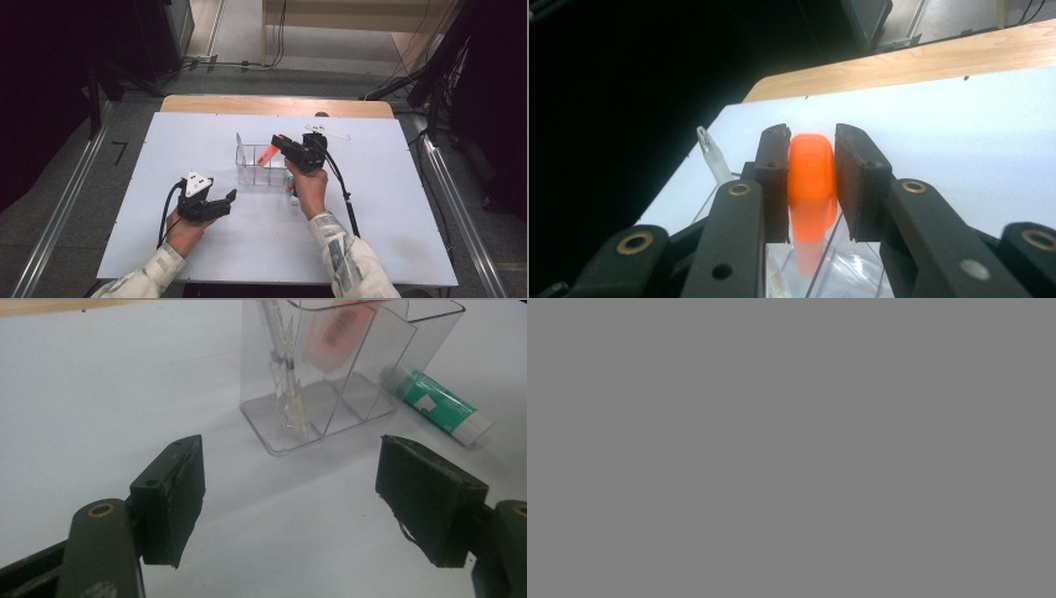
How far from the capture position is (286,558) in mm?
148

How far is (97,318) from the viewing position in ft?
0.924

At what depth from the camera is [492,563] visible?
0.197 ft

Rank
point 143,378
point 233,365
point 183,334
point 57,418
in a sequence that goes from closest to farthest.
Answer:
point 57,418 < point 143,378 < point 233,365 < point 183,334

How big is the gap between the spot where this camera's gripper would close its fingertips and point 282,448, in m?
0.084

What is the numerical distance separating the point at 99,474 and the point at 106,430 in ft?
0.126

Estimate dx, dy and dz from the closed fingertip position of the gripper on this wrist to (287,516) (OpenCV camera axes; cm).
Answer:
(0.5, 3.9, 5.1)

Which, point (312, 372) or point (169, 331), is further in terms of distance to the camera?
point (169, 331)

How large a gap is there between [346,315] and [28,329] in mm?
303

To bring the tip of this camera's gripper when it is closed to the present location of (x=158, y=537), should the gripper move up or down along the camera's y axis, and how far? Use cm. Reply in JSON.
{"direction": "down", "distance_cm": 2.1}

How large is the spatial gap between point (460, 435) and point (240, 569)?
19.0cm

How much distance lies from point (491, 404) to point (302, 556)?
24.0 cm

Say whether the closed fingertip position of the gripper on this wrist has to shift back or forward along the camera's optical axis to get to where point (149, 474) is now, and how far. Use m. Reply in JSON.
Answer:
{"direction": "back", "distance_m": 0.040}

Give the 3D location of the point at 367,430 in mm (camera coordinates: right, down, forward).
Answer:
(83, -16, 215)

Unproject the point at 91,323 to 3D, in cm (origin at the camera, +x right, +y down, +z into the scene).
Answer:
(-17.7, -12.9, 27.5)

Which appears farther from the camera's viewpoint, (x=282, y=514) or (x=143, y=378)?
(x=143, y=378)

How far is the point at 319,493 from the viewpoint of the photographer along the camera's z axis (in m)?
0.175

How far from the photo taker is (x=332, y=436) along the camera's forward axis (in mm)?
207

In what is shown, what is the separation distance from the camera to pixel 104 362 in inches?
9.43

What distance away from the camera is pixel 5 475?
164 mm

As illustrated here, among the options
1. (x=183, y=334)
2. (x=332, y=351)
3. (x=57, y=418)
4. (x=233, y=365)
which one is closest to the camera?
(x=332, y=351)

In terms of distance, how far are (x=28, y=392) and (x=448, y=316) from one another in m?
0.298

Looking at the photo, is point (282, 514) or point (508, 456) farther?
point (508, 456)

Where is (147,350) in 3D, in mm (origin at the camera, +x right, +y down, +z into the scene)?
(-111, -95, 257)

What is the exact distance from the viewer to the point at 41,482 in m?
0.164

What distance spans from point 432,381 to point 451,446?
5.6 centimetres

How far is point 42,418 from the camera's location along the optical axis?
194mm
